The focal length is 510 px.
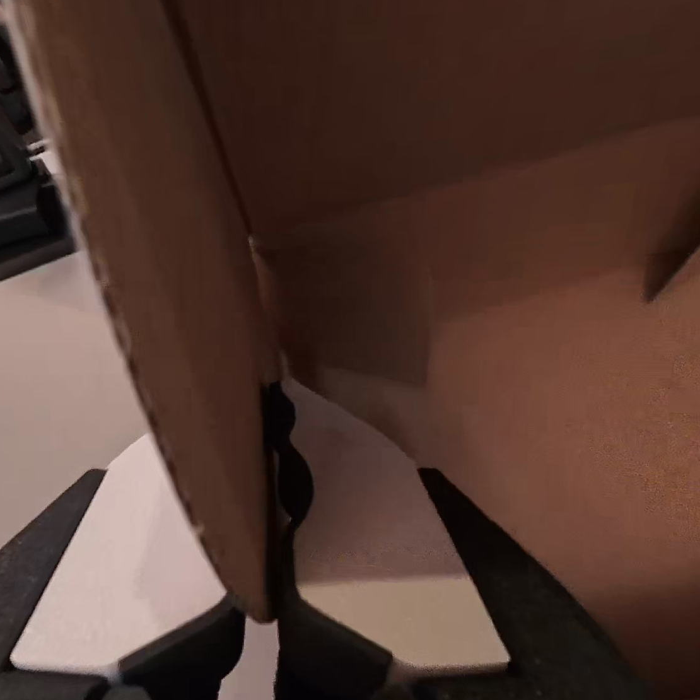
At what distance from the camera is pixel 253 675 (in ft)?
0.729

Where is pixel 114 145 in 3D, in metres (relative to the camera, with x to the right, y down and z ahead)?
(-0.024, -0.020, 0.051)

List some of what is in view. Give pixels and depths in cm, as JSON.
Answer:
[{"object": "box", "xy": [611, 475], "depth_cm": 28.0}]

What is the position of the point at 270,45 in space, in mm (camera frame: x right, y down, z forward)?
(-21, -70, 131)

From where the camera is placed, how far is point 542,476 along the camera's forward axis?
28.1cm

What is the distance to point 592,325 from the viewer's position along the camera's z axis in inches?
13.26

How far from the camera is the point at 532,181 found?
0.759 ft

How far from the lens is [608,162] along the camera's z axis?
23.9 centimetres

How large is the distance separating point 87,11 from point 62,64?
0.046ft

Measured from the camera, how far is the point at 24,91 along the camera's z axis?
1.877 metres

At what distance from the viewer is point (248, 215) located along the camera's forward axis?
0.189 m

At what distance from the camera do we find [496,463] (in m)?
0.285
